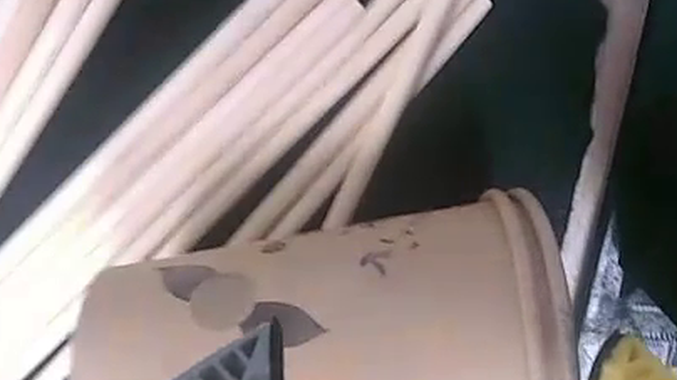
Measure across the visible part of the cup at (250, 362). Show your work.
Actual size: about 9.7 cm
Opposite edges: (71, 362), (573, 362)
Size in pixels = 573 - 71 = 502 px
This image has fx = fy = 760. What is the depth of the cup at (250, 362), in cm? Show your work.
Depth = focal length * actual size / size in pixels = 760 * 9.7 / 502 = 14.7 cm
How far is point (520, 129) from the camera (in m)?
0.196
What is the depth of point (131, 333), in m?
0.152
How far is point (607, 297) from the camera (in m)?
0.205
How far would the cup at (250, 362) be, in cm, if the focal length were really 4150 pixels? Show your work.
Depth = focal length * actual size / size in pixels = 4150 * 9.7 / 502 = 80.2 cm
